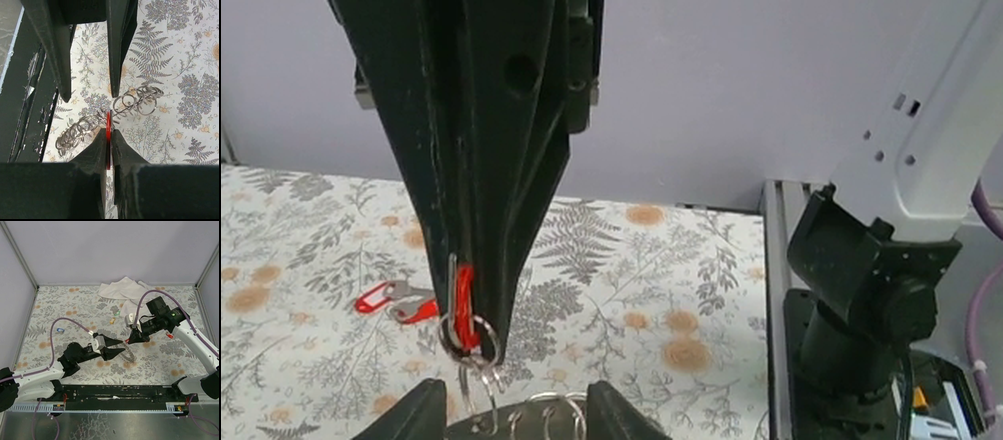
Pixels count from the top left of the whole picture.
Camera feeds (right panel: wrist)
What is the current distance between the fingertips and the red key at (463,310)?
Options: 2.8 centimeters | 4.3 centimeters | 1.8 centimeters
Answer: 2.8 centimeters
